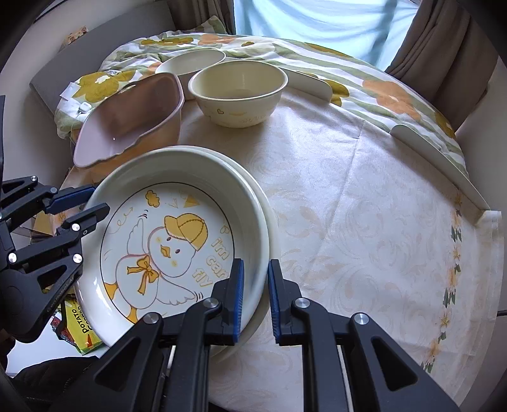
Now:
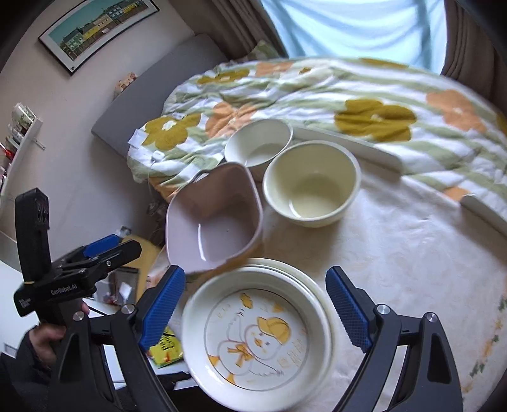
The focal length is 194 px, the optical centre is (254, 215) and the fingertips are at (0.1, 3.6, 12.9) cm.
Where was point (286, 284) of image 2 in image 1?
[201, 162]
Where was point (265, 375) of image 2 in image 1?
[179, 302]
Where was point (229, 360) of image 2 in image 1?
[130, 287]
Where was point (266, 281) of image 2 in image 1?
[176, 165]
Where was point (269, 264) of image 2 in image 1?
[182, 146]
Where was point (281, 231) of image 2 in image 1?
[199, 137]
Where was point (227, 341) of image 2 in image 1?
[126, 257]
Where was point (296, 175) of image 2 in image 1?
[223, 86]
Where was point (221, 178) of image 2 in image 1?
[148, 90]
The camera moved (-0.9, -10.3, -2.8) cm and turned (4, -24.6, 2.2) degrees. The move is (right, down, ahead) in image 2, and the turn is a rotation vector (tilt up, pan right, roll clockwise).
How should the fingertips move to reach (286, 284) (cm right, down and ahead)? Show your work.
In image 1: (201, 162)
Lens distortion: small
Without the rotation = (201, 162) rotated by (-4, 24.6, -2.2) degrees = (284, 178)
Parallax in y = 178 − 284 = -106 px
Pixels from centre = 178 − 215 = -37 px
Depth = (focal length × move down − pixels from centre × move ahead) ÷ parallax = (194 × (-10.3) − (-37) × (-2.8)) ÷ (-106) = (-1998.2 − 103.6) ÷ (-106) = -2101.8 ÷ (-106) = 19.8 cm
Right of the camera ≈ 3.4 cm
Down from the camera ≈ 7.4 cm
From the fingertips = (right, down, depth) − fingertips = (3.4, 7.4, 19.8) − (0.1, 3.6, 12.9) = (3.3, 3.8, 6.9) cm
Between the fingers? no
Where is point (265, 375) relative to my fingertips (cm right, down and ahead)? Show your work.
In image 1: (179, 302)
Lens distortion: too large to triangulate
Estimated depth ≈ 17.3 cm
Right of the camera ≈ 1.3 cm
Down from the camera ≈ 18.9 cm
From the fingertips = (right, down, depth) − fingertips = (1.3, 18.9, 17.3) − (0.1, 3.6, 12.9) = (1.2, 15.3, 4.4) cm
Between the fingers? no
